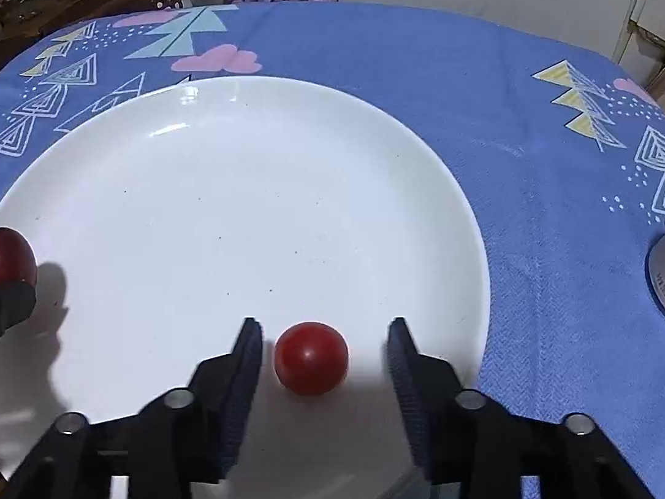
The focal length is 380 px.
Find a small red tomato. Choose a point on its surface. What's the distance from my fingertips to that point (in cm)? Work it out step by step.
Where the fingertips would meet: at (329, 337), depth ~ 12.9 cm
Small red tomato: at (311, 357), depth ~ 12.7 cm
Forward = object depth - fingertip depth = 12.7 - 12.9 = -0.2 cm
Right of the fingertips ~ -0.7 cm
Down from the fingertips ~ 0.7 cm
Distance = sqrt(forward**2 + right**2 + down**2) = sqrt((-0.2)**2 + (-0.7)**2 + 0.7**2) = 1.0 cm
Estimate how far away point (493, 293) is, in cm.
17.5
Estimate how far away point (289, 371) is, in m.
0.13
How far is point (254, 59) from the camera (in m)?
0.30
